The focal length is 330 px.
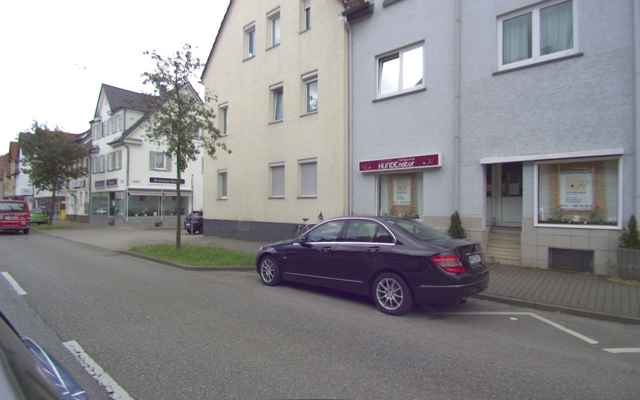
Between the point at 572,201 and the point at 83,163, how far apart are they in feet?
119

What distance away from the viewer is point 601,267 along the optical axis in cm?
672

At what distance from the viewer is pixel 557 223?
23.8 feet

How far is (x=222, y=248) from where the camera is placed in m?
10.4

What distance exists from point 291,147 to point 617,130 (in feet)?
29.5

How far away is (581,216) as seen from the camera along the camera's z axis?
7.09 meters

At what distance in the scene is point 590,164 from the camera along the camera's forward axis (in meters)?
7.10

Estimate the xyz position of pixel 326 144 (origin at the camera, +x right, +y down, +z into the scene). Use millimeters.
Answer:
(389, -1777, 11178)

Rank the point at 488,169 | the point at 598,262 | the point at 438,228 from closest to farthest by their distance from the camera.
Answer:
the point at 438,228
the point at 598,262
the point at 488,169

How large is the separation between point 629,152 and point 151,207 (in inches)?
1281

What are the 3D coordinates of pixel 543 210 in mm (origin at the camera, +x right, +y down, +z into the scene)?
(5281, 257, 7683)

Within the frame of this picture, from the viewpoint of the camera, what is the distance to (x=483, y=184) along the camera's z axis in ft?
27.1

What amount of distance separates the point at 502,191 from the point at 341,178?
4637mm

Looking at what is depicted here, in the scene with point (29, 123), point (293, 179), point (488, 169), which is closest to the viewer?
point (488, 169)

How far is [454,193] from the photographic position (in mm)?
8680

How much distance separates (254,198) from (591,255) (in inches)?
426

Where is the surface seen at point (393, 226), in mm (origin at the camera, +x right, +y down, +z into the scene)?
(1193, 407, 5087)

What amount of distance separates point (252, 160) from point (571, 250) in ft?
35.7

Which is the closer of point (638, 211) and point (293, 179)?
point (638, 211)

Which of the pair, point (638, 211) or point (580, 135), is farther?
point (580, 135)

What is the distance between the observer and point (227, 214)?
15.1 metres

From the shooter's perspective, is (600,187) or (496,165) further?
(496,165)

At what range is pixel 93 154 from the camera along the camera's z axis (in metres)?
29.3
